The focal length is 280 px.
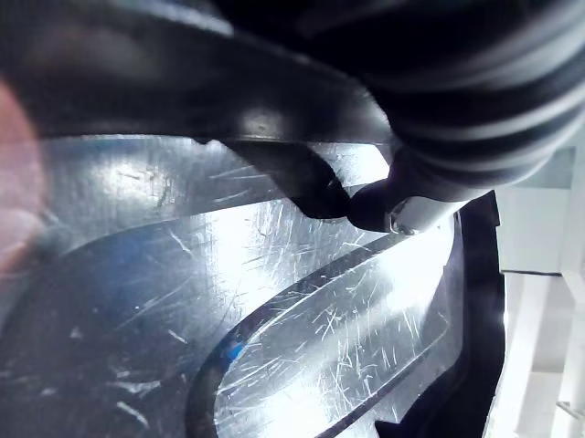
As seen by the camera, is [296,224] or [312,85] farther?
[296,224]

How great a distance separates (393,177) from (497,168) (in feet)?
0.096

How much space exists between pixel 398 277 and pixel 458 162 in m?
0.093

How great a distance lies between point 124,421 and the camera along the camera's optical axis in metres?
0.073

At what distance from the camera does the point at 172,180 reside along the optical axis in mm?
69

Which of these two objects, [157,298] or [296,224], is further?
[296,224]

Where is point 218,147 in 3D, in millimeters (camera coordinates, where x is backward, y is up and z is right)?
(-76, 23, -22)

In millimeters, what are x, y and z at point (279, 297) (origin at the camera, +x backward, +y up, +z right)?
(-96, -25, -7)

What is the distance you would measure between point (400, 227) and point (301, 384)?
3.12 inches

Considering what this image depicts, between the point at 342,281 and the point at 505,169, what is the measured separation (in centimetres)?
7.1

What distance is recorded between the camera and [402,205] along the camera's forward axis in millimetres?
87

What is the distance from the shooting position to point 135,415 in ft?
0.237

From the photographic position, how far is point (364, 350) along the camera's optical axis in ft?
0.438

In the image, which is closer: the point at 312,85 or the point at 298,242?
the point at 312,85

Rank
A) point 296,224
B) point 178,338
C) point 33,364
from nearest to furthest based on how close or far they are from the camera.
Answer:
point 33,364 → point 178,338 → point 296,224

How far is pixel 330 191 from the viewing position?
0.105 meters

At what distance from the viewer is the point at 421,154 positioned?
67 millimetres

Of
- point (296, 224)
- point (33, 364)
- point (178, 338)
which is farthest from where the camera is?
point (296, 224)

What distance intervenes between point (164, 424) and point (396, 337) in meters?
0.119

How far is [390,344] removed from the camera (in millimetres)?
150

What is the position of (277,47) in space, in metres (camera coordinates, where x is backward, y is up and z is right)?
(-0.062, 0.041, -0.005)

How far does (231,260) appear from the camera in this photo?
83mm

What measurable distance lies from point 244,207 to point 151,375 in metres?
0.051
